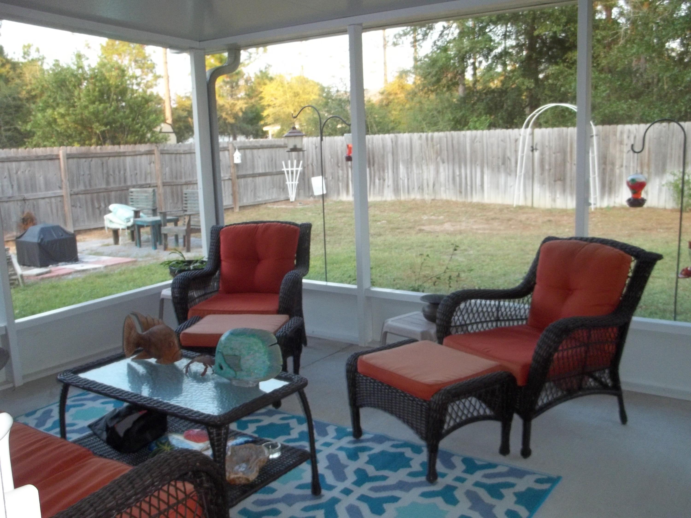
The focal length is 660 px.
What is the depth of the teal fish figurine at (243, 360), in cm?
267.4
